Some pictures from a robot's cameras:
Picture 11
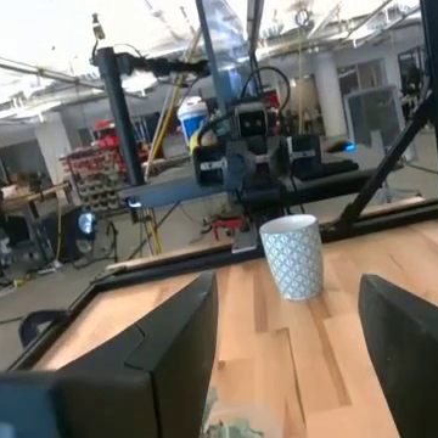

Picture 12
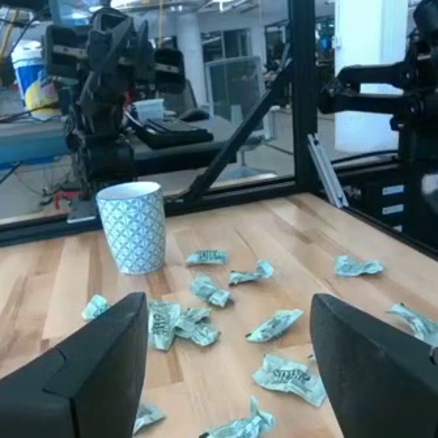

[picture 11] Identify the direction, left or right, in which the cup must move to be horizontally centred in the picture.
Left.
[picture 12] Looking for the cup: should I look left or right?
Left.
